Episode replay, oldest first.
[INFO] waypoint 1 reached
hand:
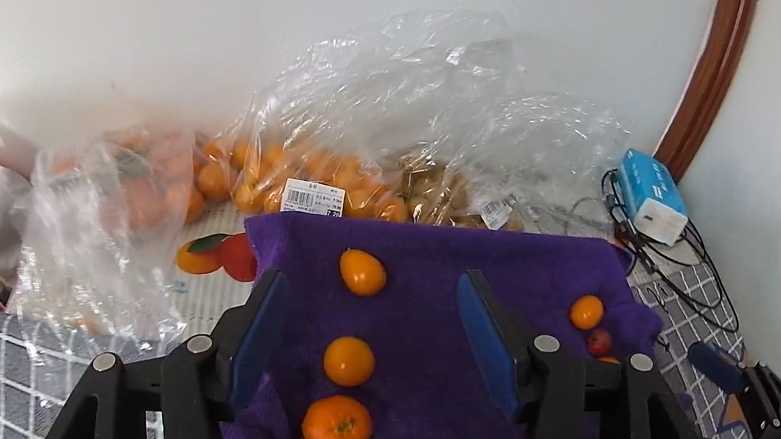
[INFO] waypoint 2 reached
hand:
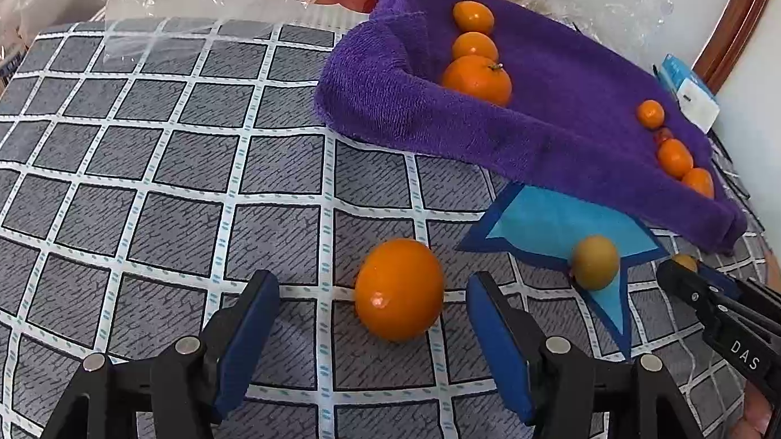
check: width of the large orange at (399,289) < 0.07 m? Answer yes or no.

Yes.

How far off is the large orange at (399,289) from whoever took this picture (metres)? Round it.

0.10

